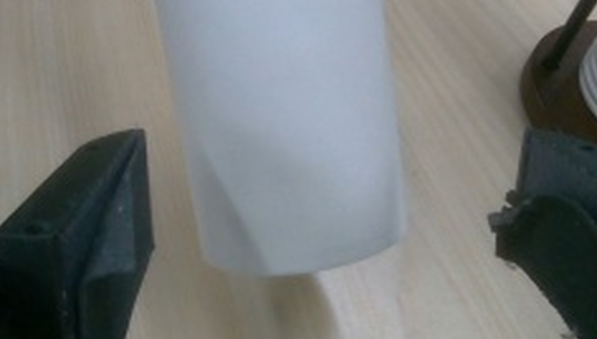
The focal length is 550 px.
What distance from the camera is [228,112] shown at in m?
0.11

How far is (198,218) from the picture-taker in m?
0.13

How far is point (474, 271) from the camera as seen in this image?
0.647 feet

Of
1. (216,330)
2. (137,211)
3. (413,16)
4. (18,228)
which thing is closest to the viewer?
(18,228)

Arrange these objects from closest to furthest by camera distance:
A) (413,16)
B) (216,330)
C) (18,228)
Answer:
(18,228) → (216,330) → (413,16)

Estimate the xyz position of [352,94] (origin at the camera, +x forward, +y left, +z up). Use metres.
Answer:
(0.114, -0.011, 0.016)

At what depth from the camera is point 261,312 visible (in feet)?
0.59

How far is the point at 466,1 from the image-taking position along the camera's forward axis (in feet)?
0.93

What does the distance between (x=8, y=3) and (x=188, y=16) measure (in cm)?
17.9

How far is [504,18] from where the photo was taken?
0.911 feet

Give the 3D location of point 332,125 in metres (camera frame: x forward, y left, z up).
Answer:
(0.112, -0.007, 0.009)

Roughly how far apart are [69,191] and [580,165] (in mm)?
73

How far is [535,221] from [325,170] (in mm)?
41

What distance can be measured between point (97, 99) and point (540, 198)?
0.588ft

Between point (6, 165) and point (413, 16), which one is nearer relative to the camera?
point (6, 165)

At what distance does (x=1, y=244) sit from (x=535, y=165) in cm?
8.0

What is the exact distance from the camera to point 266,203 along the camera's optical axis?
116 millimetres

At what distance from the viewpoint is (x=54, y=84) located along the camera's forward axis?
0.22 m

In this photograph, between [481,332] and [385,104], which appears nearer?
[385,104]

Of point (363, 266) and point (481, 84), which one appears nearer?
point (363, 266)

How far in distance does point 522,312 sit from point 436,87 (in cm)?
10.1

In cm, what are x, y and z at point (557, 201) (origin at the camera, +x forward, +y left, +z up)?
(8.5, -3.9, -0.5)

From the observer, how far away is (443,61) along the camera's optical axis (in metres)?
0.25
